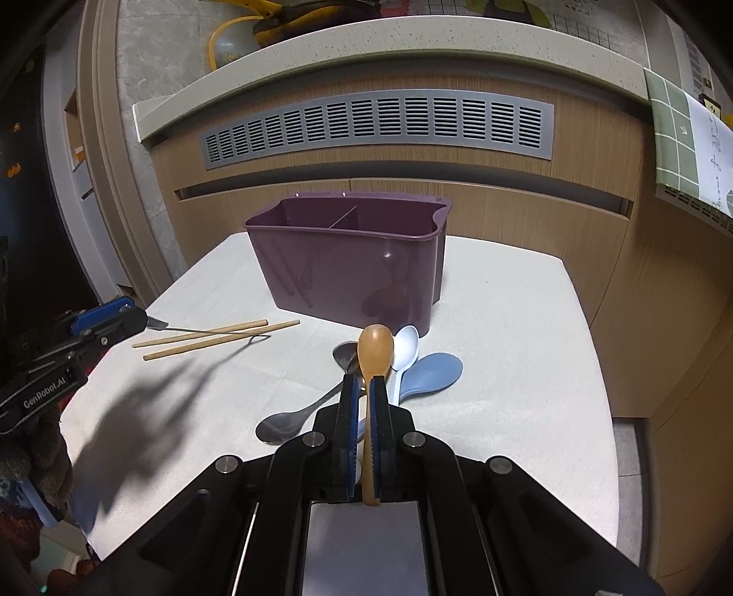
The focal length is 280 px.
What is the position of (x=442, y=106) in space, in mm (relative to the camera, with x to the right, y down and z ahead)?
(100, -262, 282)

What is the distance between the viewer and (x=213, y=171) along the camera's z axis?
44.7 centimetres

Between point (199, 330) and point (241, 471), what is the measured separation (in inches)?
11.31

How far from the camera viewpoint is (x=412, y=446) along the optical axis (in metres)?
0.074

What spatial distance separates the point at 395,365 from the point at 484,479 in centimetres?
15.4

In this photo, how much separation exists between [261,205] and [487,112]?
15.97 inches

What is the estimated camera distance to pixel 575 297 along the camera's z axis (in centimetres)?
27.7

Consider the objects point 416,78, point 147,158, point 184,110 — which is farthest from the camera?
point 147,158

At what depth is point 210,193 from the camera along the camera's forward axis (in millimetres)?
496

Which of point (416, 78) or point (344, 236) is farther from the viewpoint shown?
point (416, 78)

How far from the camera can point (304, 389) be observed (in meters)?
0.225

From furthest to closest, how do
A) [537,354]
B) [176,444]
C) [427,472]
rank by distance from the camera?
[537,354], [176,444], [427,472]

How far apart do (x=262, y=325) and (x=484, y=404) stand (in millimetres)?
232

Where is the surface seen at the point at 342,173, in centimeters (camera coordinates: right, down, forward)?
(-3.5, -21.2, 39.8)

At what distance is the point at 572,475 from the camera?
13.4cm

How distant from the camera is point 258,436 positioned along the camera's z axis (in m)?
0.190

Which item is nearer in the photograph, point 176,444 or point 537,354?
point 176,444

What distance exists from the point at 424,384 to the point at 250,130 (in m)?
0.463

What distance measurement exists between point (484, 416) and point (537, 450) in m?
0.050

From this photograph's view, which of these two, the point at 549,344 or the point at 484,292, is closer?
the point at 549,344

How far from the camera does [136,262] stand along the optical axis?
513 millimetres

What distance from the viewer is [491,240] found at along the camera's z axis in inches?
14.97

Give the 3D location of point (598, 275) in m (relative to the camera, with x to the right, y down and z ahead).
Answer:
(0.374, -0.056, 0.334)
